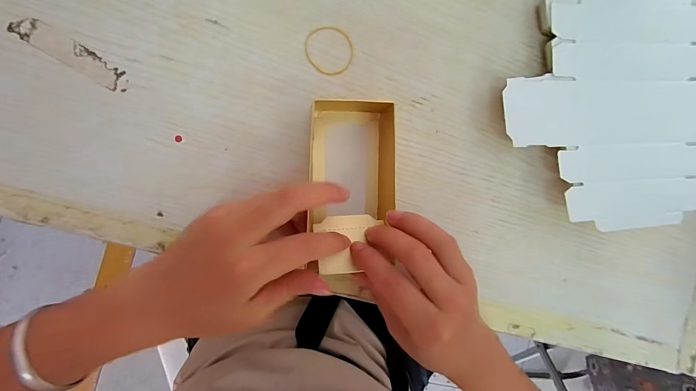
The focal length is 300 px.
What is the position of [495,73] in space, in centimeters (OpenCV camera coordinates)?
(12.1, -10.0, 24.9)

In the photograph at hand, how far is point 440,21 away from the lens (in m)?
0.241

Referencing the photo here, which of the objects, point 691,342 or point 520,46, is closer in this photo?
point 520,46

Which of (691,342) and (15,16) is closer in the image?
(15,16)

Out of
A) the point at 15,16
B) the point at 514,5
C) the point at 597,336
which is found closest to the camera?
the point at 15,16

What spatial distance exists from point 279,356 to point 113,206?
8.22 inches

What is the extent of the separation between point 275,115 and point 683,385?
0.849 metres

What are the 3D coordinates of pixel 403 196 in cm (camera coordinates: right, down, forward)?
(4.4, 0.1, 24.3)

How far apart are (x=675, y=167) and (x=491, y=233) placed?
0.179 m

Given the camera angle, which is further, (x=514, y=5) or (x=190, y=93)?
(x=514, y=5)

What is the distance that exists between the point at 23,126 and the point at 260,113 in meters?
0.151

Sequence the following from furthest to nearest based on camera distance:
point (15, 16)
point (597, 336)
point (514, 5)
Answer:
point (597, 336), point (514, 5), point (15, 16)

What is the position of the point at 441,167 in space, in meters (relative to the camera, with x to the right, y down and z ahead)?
(0.075, -0.022, 0.245)

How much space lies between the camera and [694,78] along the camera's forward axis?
265 millimetres

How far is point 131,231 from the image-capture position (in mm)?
209

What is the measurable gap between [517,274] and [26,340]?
34.8cm

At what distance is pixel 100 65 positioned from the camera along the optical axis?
0.661 ft

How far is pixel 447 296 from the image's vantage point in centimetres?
17.8

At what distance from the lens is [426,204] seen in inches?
9.70

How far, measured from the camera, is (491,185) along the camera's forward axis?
0.255m

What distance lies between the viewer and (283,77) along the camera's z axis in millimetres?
222

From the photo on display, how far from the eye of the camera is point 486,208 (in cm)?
25.6

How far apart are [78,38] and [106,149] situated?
7.3 centimetres
